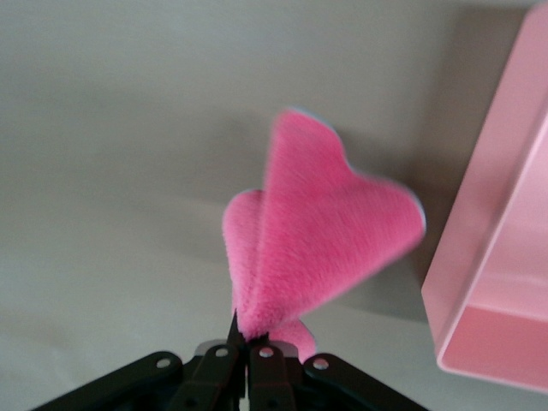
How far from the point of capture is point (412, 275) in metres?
0.384

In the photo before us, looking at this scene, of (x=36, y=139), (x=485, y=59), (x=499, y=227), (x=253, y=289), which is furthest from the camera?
(x=36, y=139)

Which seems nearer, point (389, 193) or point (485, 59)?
point (389, 193)

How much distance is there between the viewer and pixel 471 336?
34.6 centimetres

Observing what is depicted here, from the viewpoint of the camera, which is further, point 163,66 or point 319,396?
point 163,66

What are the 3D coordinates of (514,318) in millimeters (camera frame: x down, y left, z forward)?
(130, -276, 381)

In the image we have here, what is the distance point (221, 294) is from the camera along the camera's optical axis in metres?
0.432

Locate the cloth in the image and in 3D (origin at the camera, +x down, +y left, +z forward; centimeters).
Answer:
[321, 235], at (1.4, -2.2, 16.3)

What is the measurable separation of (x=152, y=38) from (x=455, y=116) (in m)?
0.302

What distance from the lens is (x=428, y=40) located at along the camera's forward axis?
0.960 feet

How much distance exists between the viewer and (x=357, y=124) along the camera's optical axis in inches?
12.94

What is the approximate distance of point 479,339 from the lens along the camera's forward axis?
0.345 metres

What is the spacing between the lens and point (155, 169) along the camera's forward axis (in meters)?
0.377

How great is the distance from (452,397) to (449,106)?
1.270ft

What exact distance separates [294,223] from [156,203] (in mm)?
274

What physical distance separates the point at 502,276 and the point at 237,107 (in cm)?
34.6

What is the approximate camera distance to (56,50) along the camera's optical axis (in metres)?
0.340

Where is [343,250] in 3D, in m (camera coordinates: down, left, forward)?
(0.021, -0.033, 0.164)
